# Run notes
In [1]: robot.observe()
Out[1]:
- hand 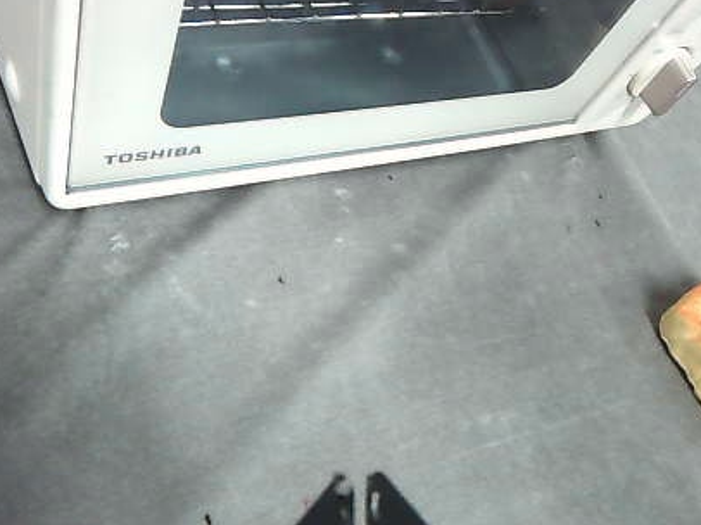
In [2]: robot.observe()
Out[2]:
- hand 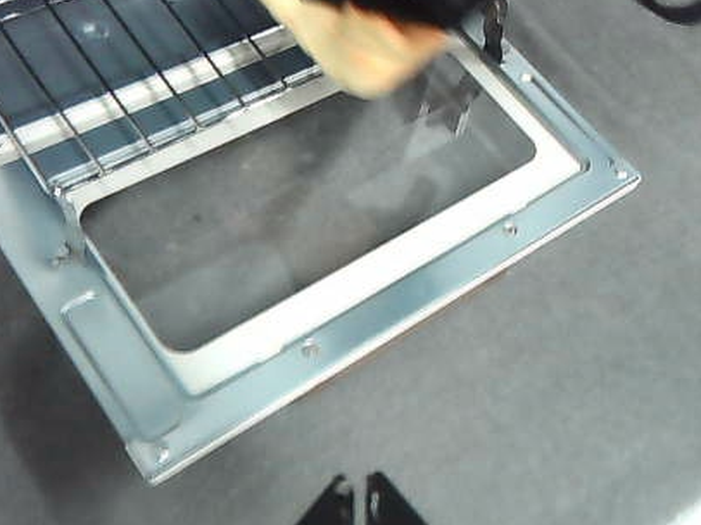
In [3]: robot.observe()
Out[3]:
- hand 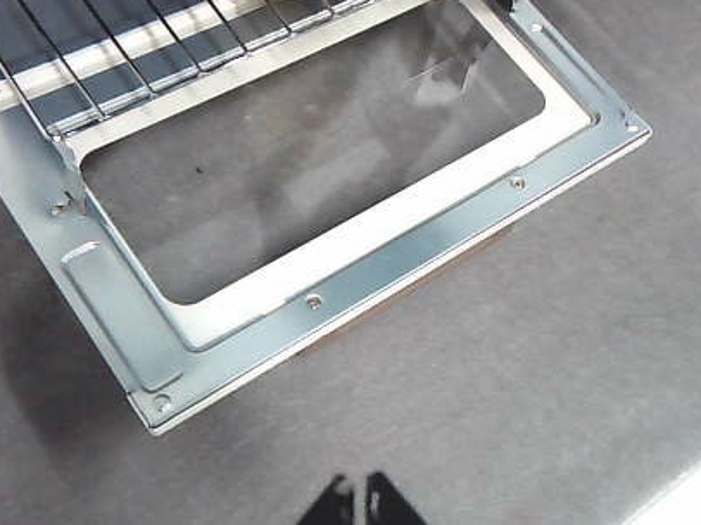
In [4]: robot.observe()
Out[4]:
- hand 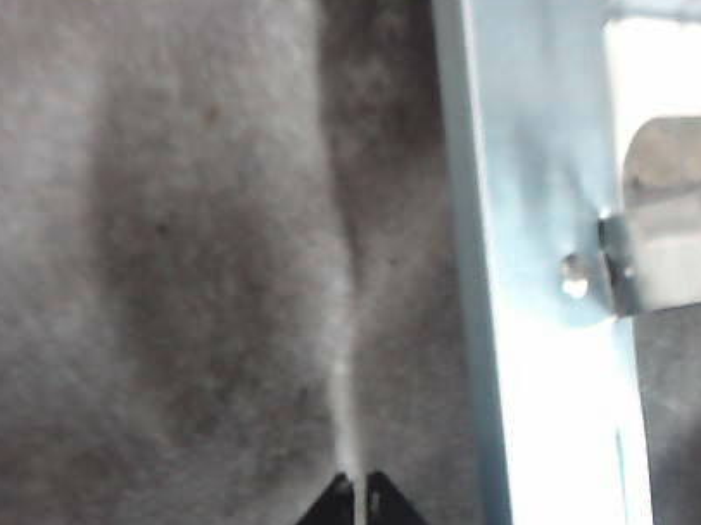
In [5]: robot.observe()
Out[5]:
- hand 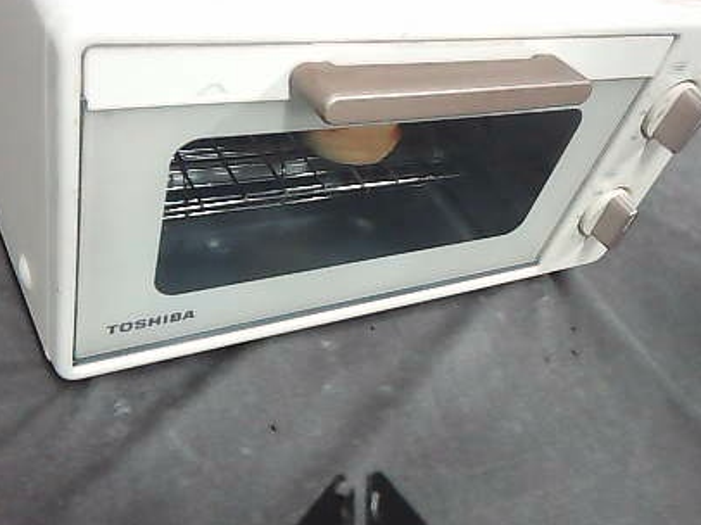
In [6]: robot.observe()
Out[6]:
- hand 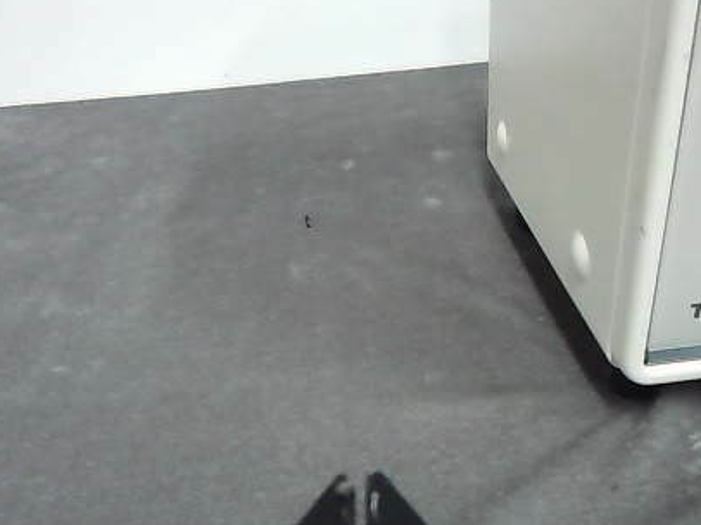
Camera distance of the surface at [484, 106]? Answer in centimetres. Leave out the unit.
60.4
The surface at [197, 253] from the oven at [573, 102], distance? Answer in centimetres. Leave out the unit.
22.9
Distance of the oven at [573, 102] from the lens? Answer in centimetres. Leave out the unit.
28.9
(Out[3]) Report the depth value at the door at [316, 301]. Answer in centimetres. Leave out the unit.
33.5
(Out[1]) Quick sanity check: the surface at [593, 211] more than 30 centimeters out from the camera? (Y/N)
Y
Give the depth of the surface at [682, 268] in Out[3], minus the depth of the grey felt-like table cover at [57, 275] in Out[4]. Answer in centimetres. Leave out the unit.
31.3
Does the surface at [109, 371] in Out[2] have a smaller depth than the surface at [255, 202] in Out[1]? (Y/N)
Y
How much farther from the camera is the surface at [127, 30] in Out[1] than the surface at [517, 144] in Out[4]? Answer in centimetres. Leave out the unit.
15.3
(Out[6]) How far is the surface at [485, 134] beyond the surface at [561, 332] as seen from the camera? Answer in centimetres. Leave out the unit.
21.0
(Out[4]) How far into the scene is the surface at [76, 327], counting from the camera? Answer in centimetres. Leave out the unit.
11.2
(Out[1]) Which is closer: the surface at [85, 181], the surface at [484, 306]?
surface at [85, 181]
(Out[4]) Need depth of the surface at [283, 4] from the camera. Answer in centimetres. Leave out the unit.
13.4
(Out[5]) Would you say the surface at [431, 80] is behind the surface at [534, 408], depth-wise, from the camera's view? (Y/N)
N
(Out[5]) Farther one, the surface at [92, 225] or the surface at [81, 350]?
surface at [81, 350]
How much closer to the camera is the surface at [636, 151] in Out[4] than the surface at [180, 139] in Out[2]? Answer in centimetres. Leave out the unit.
22.7
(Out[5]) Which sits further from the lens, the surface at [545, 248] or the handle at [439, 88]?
surface at [545, 248]
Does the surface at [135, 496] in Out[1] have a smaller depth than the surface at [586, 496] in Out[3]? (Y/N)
Y
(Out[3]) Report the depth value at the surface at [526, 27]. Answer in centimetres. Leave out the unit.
43.9
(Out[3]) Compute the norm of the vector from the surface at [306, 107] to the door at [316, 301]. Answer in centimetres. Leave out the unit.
14.1
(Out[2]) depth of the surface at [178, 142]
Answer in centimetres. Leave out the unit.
39.4
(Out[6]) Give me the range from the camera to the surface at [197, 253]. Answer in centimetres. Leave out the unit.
43.8
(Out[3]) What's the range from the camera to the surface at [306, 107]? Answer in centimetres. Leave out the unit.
43.3
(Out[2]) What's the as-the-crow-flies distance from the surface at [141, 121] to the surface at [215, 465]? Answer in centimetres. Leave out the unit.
16.8
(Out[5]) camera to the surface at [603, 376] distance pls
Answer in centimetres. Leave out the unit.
49.7
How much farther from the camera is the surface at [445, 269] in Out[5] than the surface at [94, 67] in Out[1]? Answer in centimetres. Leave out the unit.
19.3
